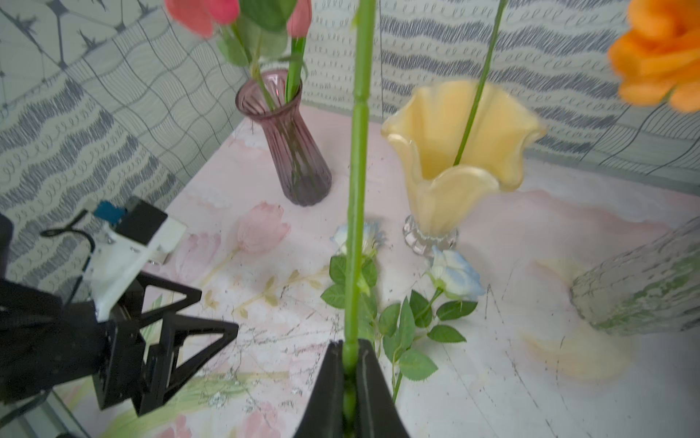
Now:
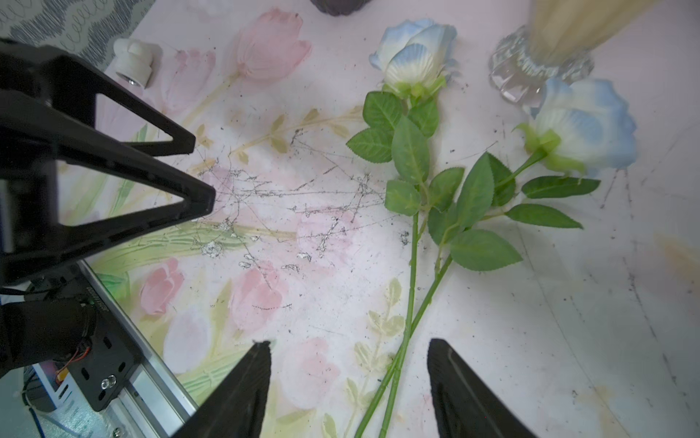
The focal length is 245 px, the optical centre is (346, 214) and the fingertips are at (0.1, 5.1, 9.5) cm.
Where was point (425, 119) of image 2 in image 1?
[369, 275]
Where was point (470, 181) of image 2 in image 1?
[402, 314]
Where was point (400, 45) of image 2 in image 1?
[347, 235]
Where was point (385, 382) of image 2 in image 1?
out of view
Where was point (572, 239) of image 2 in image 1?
[474, 344]
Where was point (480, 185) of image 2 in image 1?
[407, 318]
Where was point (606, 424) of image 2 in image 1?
out of view
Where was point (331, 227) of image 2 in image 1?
[315, 361]
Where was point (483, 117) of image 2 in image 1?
[405, 265]
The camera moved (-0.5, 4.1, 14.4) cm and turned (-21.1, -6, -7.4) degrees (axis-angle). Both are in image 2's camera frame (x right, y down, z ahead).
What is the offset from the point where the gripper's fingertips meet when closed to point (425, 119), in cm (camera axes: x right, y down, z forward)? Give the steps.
Match in image 1: (369, 275)
Lens distortion: small, but non-square pixels can throw off triangulation
Depth ≈ 25.0 cm
Right of the camera ≈ 8.1 cm
Down from the camera ≈ -9.0 cm
Offset = (right, down, depth) - fingertips = (8.1, -9.0, 25.0) - (0.1, 5.1, 9.5) = (8.0, -14.1, 15.5) cm
Between the fingers? no
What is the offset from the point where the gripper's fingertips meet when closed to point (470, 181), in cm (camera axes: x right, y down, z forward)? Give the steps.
Match in image 1: (402, 314)
Lens distortion: small
Corrected for the turn = (402, 314) rotated by (21.1, 6, 7.4) degrees = (417, 228)
Shift in x = 417 - 470 = -53 px
Pixels from centre = 417 - 346 = 71 px
Depth = (focal length * move right - pixels from centre * move ahead) / shift = (245 * (-0.5) - 71 * 14.4) / (-53) = (-122.5 - 1022.4) / (-53) = -1144.9 / (-53) = 21.6 cm
Right of the camera ≈ 11.0 cm
Down from the camera ≈ -2.7 cm
Offset = (right, down, depth) - fingertips = (11.0, -2.7, 21.6) - (0.1, 5.1, 9.5) = (10.9, -7.8, 12.1) cm
Between the fingers? no
